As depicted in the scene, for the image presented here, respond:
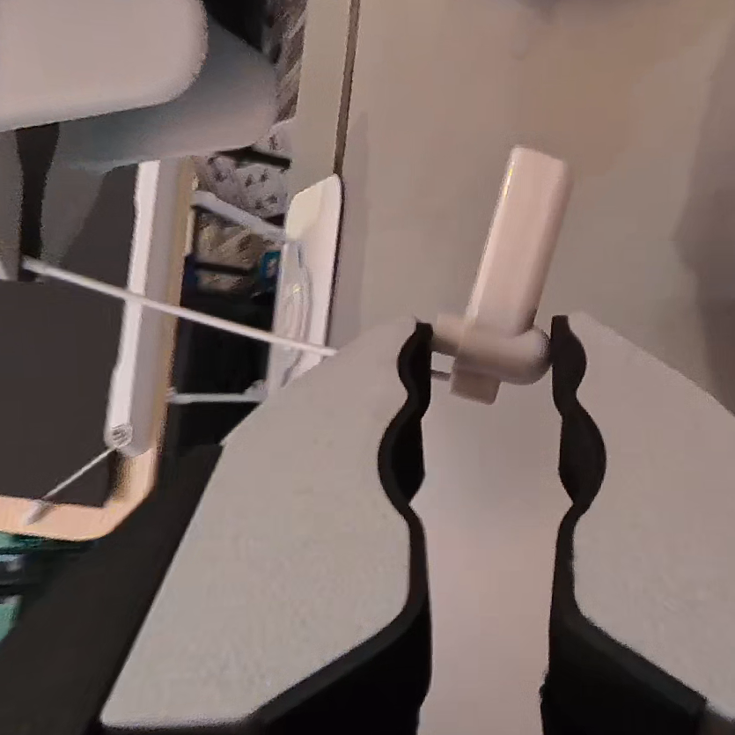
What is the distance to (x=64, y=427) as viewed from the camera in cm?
50.5

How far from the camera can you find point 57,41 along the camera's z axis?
141 millimetres

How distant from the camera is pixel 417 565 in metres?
0.08

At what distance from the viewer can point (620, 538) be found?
75 mm
